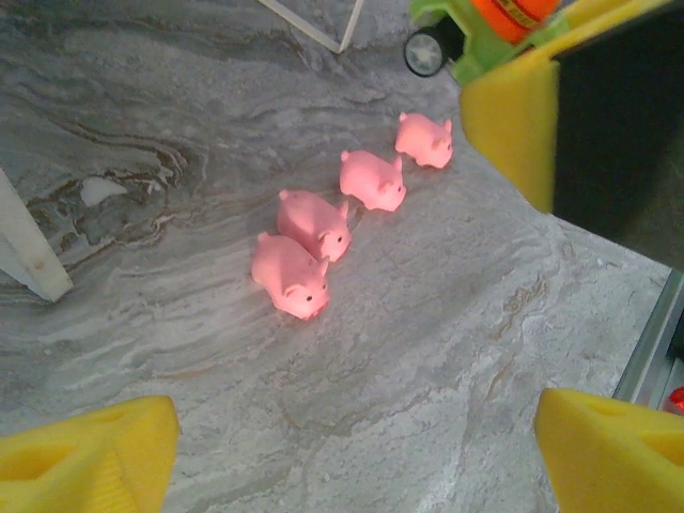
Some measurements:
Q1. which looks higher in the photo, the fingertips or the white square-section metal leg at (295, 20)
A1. The white square-section metal leg at (295, 20)

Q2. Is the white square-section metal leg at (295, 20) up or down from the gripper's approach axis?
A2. Up

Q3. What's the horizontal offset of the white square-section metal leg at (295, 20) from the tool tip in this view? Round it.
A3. 5 cm to the left

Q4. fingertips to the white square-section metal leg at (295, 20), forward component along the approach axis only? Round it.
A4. Around 34 cm

